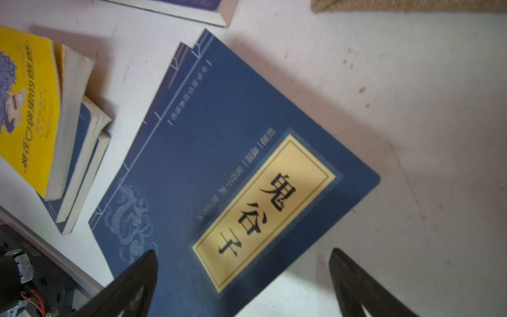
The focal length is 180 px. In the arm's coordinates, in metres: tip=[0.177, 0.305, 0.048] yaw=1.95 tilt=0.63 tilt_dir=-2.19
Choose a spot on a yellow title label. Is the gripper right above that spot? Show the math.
Yellow title label: pixel (263, 211)
Where the gripper would land: (253, 250)
Error right in the image ≈ 0.007 m
Error up in the image ≈ 0.022 m
Image right, in the arm's axes = (cos(yaw), sin(yaw)) = (cos(1.95), sin(1.95)) = (-0.370, 0.929)
Image up, in the arm's axes = (-sin(yaw), cos(yaw)) = (-0.929, -0.370)
Move = error right · image right + error up · image up = 0.007 · (-0.370, 0.929) + 0.022 · (-0.929, -0.370) = (-0.023, -0.002) m
Target = tip + move = (0.177, 0.305) + (-0.023, -0.002) = (0.154, 0.303) m
Distance to move = √((-0.023)² + (-0.002)²) = 0.023 m
Lined up (within 0.02 m)? 0.023 ≥ 0.02, so no
